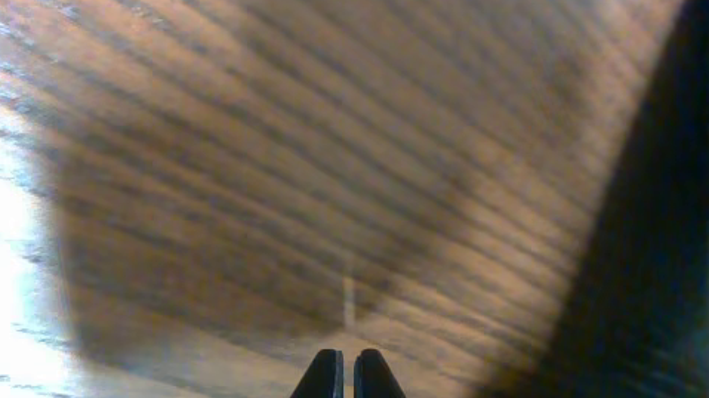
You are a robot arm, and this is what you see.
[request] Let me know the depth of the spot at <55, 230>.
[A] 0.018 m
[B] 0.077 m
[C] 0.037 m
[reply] [B] 0.077 m
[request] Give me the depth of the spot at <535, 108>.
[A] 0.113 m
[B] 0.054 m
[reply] [A] 0.113 m
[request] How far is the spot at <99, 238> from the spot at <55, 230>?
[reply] 0.007 m
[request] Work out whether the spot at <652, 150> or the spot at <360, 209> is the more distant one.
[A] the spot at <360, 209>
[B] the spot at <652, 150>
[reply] [B] the spot at <652, 150>
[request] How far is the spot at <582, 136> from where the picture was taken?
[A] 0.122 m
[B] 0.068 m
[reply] [A] 0.122 m
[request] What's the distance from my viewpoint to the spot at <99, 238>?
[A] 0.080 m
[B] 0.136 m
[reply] [A] 0.080 m
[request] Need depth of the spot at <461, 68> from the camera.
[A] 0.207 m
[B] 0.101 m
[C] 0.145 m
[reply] [B] 0.101 m
